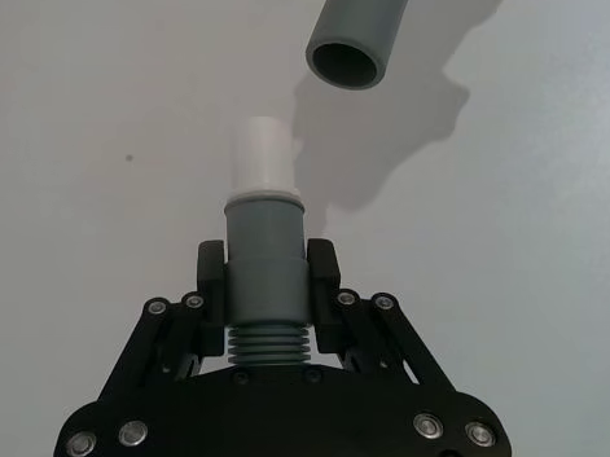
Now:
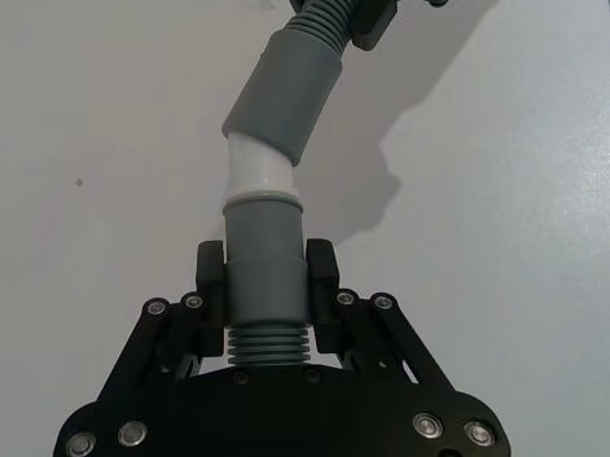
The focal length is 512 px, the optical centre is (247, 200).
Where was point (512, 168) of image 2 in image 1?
[568, 118]
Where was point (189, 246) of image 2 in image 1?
hidden
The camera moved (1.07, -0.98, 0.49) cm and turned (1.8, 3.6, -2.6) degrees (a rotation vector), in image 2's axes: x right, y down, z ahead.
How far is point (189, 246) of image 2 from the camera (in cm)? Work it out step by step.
In image 1: hidden, so can't triangulate
Estimated depth ≈ 28.0 cm
